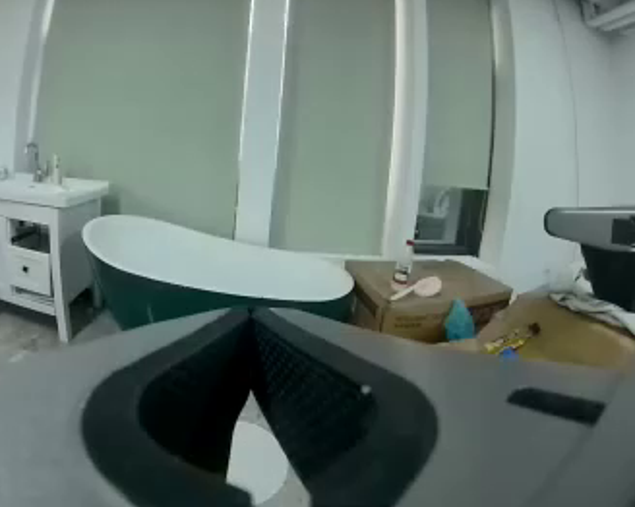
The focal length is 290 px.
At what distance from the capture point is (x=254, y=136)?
155.1 cm

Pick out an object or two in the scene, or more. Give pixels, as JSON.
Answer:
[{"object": "mat", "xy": [252, 453]}]

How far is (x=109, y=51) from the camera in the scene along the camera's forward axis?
126.0 centimetres

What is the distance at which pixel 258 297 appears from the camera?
1.114 metres

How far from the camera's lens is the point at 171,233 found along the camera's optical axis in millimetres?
1545

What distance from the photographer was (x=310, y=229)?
6.422ft

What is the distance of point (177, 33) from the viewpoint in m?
1.328

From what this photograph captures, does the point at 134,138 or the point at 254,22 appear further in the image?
the point at 134,138

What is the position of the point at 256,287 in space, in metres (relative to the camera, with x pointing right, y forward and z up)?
(-0.335, 1.656, -0.197)

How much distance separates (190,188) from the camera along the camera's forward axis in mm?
1681

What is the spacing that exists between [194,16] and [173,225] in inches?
53.65

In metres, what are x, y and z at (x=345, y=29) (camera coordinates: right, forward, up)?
(0.254, 1.562, 1.419)

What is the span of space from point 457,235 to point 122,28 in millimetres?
2950

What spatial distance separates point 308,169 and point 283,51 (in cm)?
75.8

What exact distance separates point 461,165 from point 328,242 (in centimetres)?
112.7

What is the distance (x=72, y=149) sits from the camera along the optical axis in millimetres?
1426

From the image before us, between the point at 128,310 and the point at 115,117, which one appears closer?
the point at 128,310

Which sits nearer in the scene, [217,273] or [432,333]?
[432,333]
